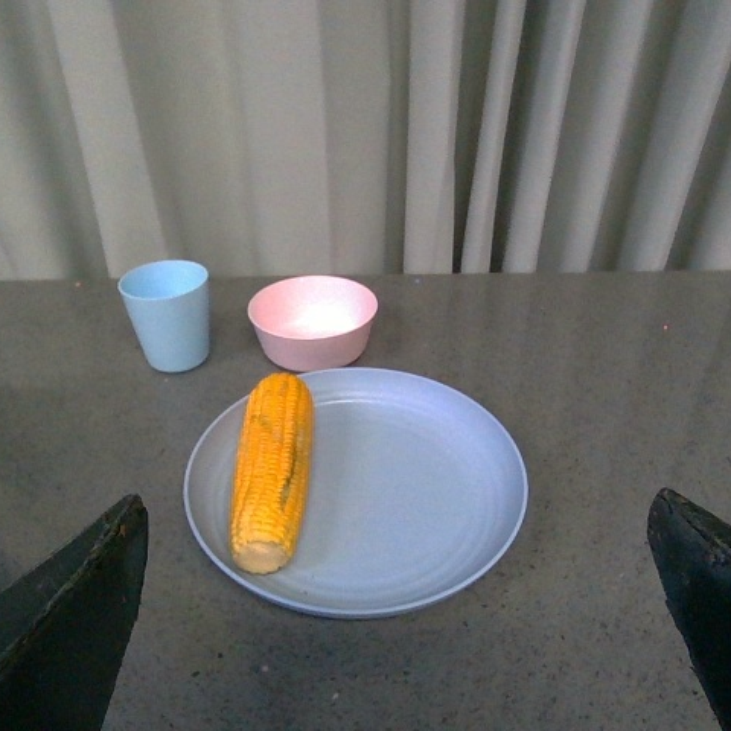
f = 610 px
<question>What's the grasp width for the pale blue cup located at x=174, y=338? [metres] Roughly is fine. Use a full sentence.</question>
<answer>The pale blue cup located at x=174, y=338 is approximately 0.07 metres in width.</answer>
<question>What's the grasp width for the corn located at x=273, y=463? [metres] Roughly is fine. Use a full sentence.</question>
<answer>The corn located at x=273, y=463 is approximately 0.05 metres in width.</answer>
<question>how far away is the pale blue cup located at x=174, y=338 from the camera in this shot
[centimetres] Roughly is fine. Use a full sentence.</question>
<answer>From where the picture was taken, the pale blue cup located at x=174, y=338 is about 52 centimetres away.</answer>
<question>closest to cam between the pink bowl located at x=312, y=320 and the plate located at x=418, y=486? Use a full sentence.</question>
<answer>Between the pink bowl located at x=312, y=320 and the plate located at x=418, y=486, the one closer to the camera is the plate.</answer>
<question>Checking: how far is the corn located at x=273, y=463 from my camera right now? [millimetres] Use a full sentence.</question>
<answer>The range from the camera to the corn located at x=273, y=463 is 378 millimetres.</answer>
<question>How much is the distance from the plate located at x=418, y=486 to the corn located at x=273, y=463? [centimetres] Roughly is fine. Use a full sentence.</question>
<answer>The distance separating the plate located at x=418, y=486 and the corn located at x=273, y=463 is roughly 10 centimetres.</answer>
